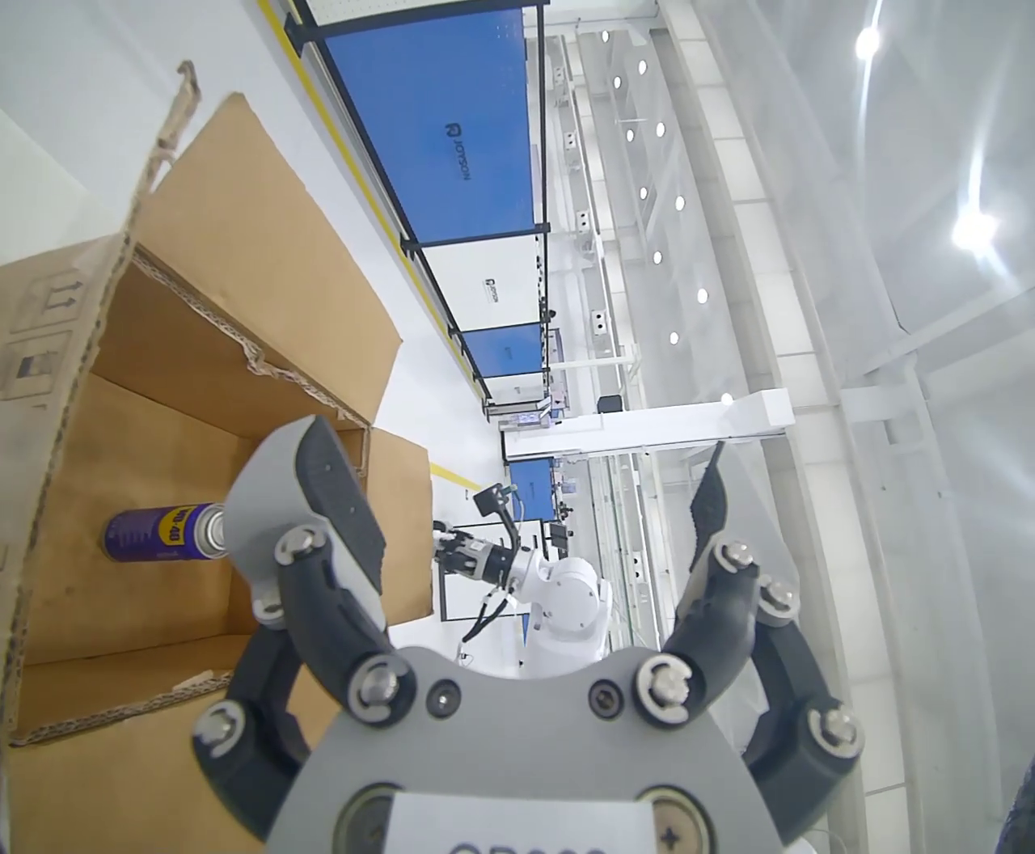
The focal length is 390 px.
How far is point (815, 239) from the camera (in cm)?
543.6
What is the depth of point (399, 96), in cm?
197.0
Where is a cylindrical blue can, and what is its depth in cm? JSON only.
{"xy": [163, 532], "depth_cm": 28.2}
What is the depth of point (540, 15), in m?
1.676
